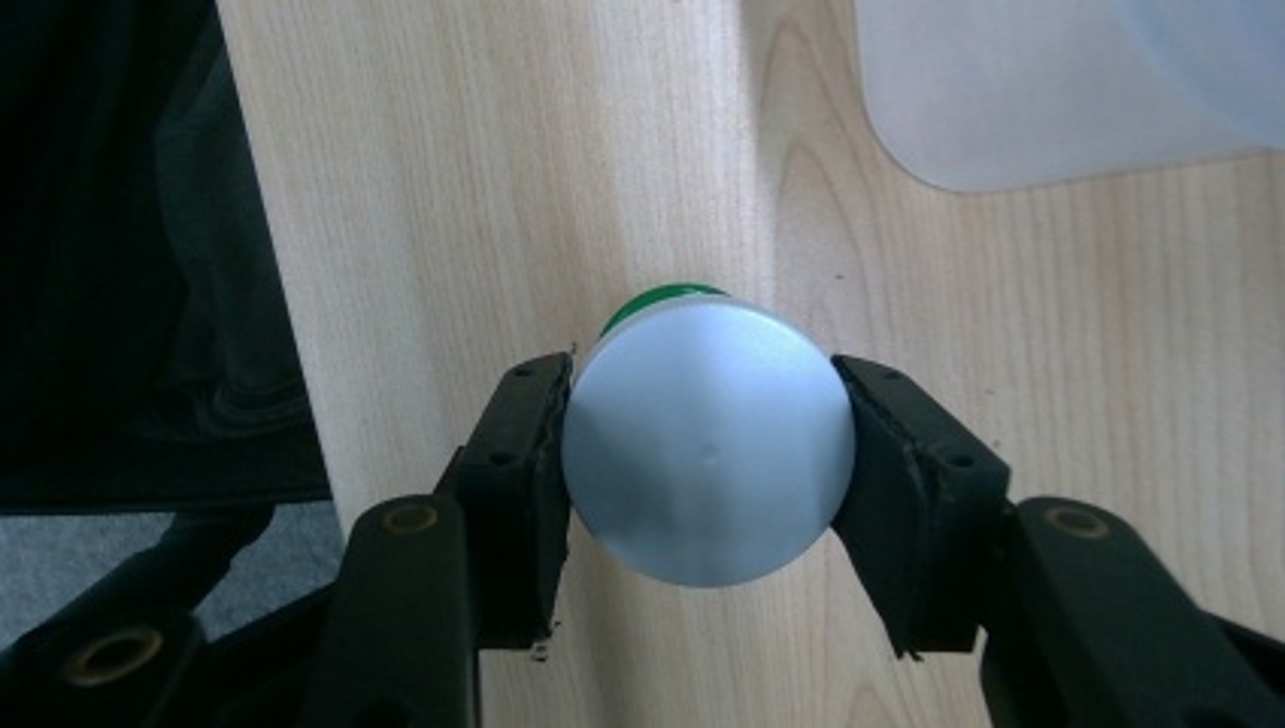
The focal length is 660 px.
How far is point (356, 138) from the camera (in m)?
0.160
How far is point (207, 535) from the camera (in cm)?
40.3
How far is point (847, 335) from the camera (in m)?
0.167
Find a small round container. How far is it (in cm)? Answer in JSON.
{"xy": [707, 429], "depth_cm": 8.8}
